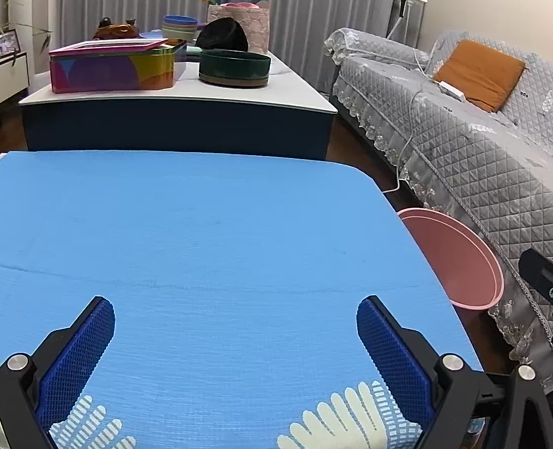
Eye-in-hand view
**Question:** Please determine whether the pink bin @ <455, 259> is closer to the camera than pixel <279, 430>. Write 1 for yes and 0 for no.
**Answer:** 0

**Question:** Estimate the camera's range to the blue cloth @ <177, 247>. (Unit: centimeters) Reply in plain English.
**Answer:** Looks like 33 cm.

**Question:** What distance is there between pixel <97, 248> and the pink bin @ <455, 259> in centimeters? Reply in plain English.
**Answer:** Looks like 63 cm.

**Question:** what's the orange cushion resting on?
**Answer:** the grey quilted sofa

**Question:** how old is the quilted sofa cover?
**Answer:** can't tell from the photo

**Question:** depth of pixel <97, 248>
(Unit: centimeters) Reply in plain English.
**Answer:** It's about 30 cm away.

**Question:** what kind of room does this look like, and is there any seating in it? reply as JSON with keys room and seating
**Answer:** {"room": "living room", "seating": "sofa"}

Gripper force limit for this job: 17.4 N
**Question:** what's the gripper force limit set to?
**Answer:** The gripper force limit is 17.4 N.

